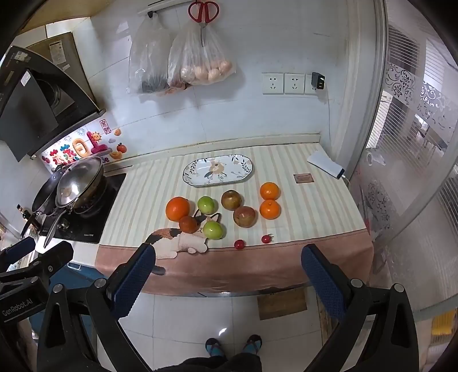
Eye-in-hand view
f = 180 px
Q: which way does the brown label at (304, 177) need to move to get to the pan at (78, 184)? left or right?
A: left
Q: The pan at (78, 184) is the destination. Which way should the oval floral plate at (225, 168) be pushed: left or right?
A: left
